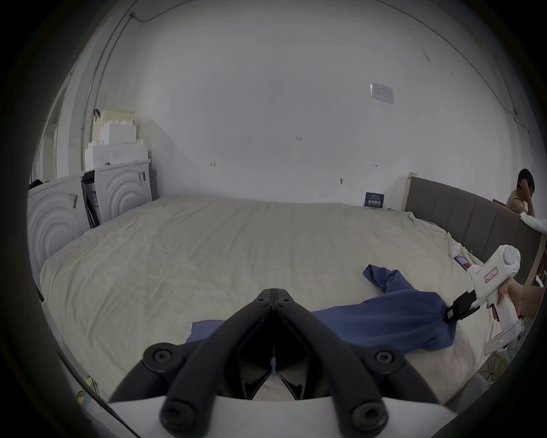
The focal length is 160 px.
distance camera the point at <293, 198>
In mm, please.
Approximately 1183 mm.
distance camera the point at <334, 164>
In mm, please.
Approximately 1073 mm.
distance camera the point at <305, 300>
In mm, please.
Approximately 323 mm.
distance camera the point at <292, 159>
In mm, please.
Approximately 1091 mm.
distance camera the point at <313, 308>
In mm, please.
Approximately 300 mm.
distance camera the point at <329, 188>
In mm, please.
Approximately 1135 mm.
